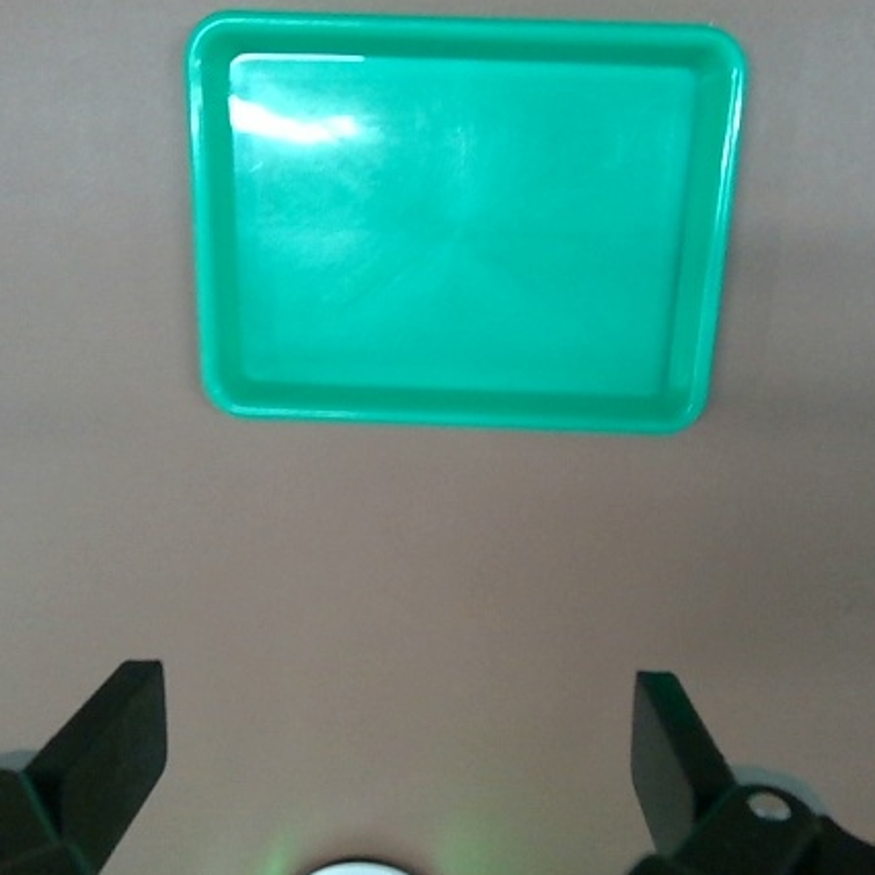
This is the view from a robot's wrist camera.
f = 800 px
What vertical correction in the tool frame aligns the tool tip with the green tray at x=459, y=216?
161 millimetres up.
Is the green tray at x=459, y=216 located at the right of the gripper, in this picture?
Yes.
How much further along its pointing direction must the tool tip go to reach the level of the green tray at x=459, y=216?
373 millimetres.
